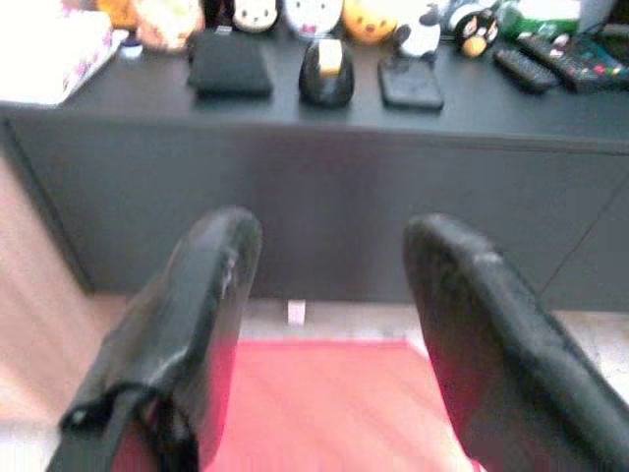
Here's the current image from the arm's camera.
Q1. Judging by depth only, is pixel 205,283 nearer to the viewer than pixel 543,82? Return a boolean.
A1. true

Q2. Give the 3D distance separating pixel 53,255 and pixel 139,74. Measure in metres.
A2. 0.30

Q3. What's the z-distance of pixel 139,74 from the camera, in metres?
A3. 0.52

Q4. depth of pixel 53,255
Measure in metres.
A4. 0.59

